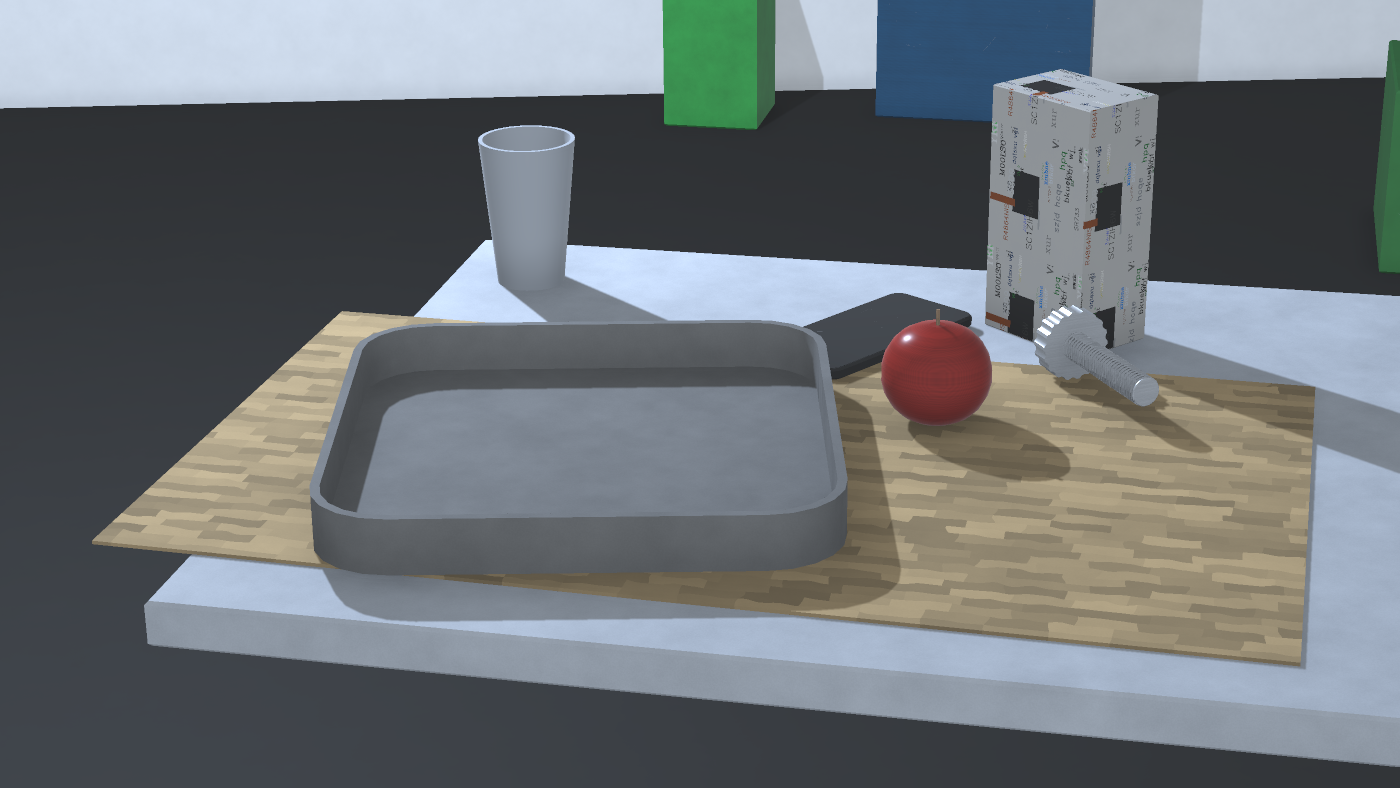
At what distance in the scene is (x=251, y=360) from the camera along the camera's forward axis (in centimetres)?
372.3

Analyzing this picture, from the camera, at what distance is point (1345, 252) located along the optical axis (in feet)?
13.58

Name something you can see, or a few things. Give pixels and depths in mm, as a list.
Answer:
- box (1070, 203): 1716 mm
- tray (582, 450): 1593 mm

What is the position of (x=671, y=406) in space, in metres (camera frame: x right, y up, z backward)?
(-0.018, -0.008, -1.659)

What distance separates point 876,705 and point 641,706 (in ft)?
4.68

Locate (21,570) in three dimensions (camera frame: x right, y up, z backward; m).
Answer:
(-0.813, -0.212, -3.073)

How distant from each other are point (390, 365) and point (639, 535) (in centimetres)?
34.4

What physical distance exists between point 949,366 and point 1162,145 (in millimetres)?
3229

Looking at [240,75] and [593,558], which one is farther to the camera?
[240,75]

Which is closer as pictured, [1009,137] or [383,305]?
[1009,137]

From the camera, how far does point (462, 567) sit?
56.48 inches

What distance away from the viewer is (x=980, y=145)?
4727mm

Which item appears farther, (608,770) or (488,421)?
(608,770)

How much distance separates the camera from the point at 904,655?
4.417 feet

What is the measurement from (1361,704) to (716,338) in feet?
1.86

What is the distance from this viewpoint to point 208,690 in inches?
109.78

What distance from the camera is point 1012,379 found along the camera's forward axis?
1707 mm

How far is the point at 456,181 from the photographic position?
4542mm
